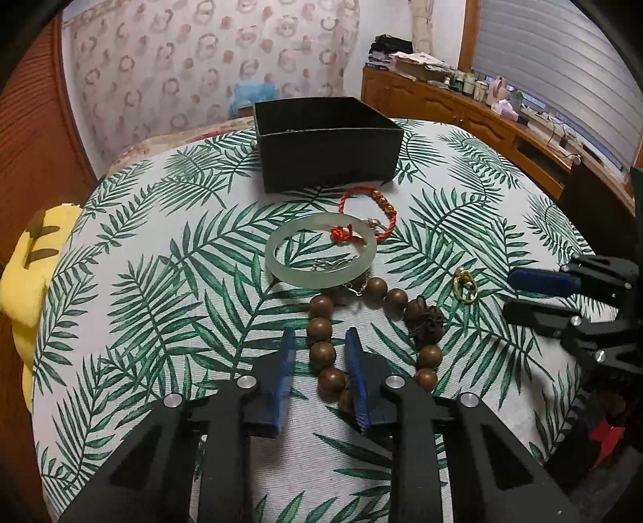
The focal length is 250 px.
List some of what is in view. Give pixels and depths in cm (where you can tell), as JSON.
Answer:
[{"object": "red cord bracelet", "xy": [367, 216]}, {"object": "yellow plush toy", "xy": [27, 261]}, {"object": "leaf-print table", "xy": [161, 281], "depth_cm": 15.0}, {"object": "pale green jade bangle", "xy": [320, 256]}, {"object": "brown wooden bead bracelet", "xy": [322, 349]}, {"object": "patterned curtain", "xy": [212, 68]}]

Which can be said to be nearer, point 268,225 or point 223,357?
point 223,357

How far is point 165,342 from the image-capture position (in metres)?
0.12

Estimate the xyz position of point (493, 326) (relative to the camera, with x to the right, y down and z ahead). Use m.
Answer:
(0.117, 0.036, 0.135)

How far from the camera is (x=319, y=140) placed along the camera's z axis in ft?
0.58

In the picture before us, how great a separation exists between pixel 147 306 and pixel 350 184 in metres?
0.20

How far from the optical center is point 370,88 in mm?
1692

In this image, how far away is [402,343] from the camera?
0.13 m

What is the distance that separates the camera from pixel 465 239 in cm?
18.4

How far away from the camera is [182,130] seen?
151.8cm

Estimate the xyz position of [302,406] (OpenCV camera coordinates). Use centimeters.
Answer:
(-0.9, 6.5, 10.9)

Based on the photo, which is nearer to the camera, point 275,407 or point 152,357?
point 275,407

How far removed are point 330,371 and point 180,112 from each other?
2.15 meters

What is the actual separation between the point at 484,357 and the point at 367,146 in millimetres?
186

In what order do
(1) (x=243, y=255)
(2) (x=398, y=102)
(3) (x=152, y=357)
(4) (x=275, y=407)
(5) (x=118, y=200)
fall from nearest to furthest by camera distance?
(4) (x=275, y=407) → (3) (x=152, y=357) → (1) (x=243, y=255) → (5) (x=118, y=200) → (2) (x=398, y=102)

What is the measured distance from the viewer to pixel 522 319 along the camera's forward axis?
0.359 feet

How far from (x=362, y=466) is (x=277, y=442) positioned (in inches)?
1.67

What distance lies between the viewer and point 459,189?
23.2 cm
